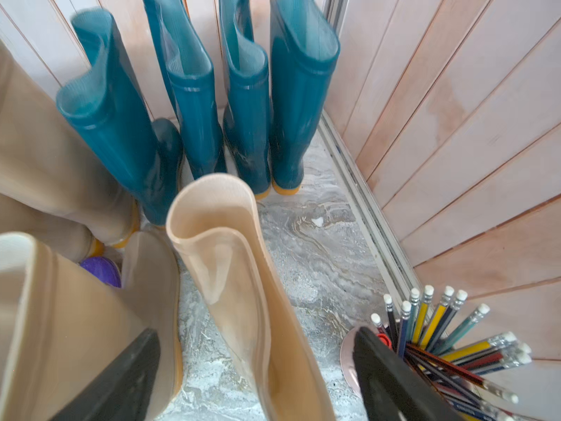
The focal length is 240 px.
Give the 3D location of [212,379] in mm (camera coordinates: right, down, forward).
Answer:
(-98, 225, 331)

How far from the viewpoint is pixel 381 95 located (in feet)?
1.46

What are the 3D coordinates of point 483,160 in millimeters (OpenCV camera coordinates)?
(250, -58, 318)

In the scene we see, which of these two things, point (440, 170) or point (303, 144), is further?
point (440, 170)

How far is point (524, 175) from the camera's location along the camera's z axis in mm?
282

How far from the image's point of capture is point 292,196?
470mm

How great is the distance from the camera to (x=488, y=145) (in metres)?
0.31

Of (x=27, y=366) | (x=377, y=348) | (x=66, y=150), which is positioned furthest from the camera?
(x=66, y=150)

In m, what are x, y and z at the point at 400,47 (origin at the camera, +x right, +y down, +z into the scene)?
(0.184, -0.236, 0.381)

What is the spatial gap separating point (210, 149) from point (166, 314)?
233 mm

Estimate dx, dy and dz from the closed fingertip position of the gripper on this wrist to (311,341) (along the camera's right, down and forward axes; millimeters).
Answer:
(53, 135, 268)

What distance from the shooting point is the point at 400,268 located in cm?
45.4

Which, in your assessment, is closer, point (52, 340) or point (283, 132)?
point (52, 340)

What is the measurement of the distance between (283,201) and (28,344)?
0.39 m

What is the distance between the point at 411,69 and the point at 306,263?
1.071 feet

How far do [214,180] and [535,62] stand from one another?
0.33m

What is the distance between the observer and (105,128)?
19.8cm

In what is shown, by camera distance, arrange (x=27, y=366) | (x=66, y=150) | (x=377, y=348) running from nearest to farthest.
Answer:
(x=377, y=348) < (x=27, y=366) < (x=66, y=150)

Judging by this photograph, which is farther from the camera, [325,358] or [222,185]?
[325,358]

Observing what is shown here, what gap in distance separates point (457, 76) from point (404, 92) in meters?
0.08

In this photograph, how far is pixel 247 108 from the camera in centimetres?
24.8

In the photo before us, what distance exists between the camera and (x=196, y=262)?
0.15m

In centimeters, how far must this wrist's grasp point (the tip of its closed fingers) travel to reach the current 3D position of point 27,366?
12.8

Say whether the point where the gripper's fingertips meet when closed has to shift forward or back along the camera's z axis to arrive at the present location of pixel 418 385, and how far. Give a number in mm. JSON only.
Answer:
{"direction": "back", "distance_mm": 23}

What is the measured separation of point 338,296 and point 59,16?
64.1 centimetres

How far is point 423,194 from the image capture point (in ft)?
1.37

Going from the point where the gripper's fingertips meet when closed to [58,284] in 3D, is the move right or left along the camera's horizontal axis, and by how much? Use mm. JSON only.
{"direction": "left", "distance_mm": 134}
